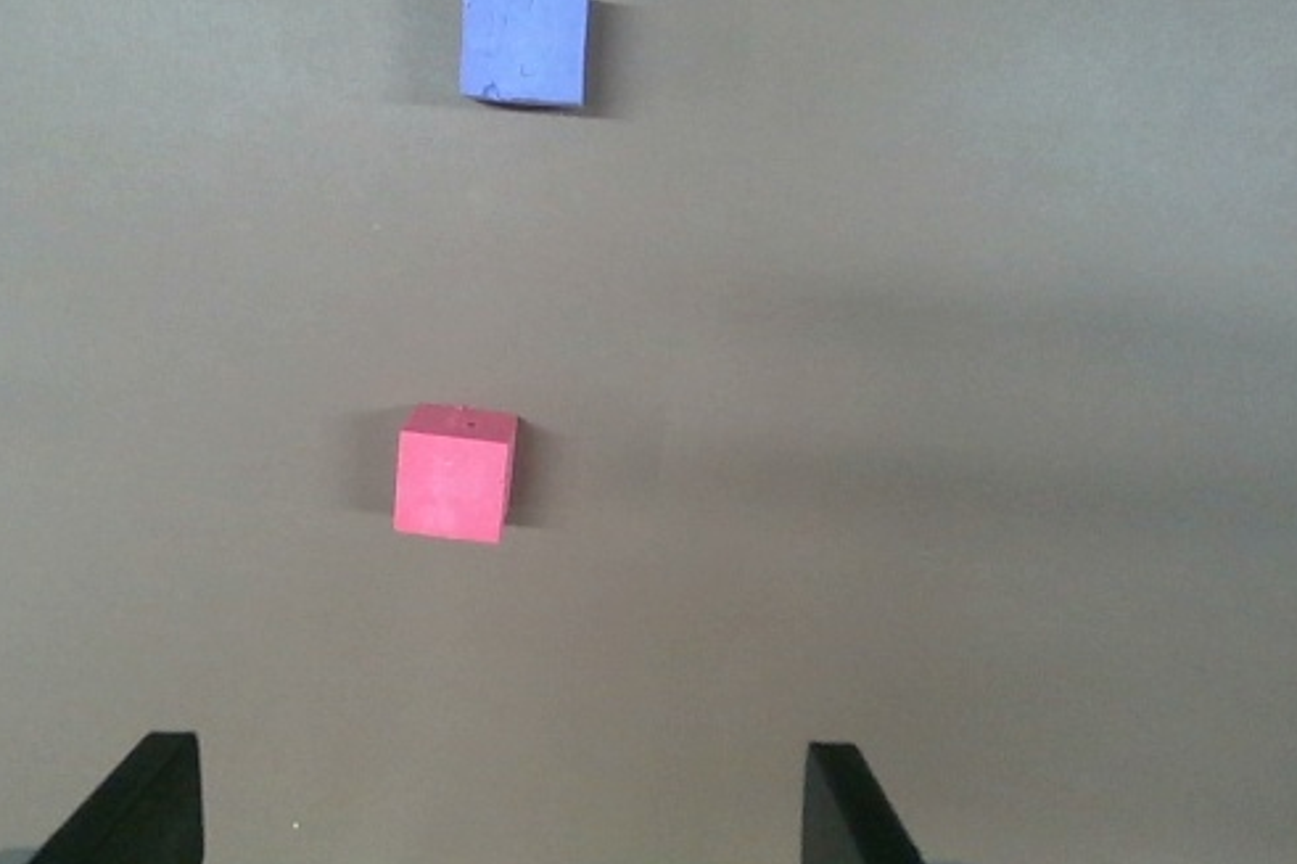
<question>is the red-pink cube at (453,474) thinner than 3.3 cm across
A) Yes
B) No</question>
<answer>B) No</answer>
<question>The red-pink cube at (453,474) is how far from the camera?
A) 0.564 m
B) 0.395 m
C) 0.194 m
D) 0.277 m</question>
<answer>A) 0.564 m</answer>
